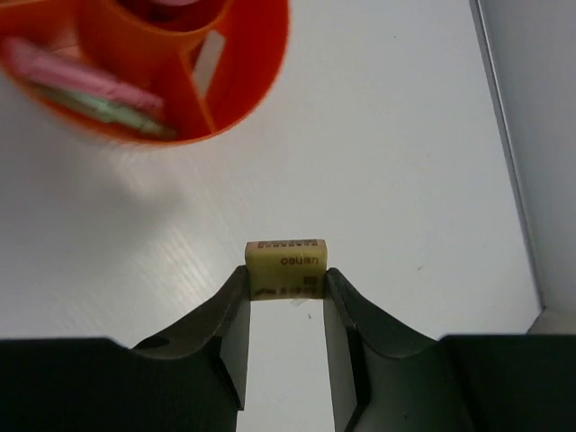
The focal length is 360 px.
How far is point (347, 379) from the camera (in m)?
0.087
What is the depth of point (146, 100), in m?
0.207
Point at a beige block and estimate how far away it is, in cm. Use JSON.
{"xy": [286, 263], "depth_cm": 13.8}
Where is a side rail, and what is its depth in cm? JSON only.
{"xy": [509, 148], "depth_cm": 49.5}
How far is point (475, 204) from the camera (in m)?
0.466
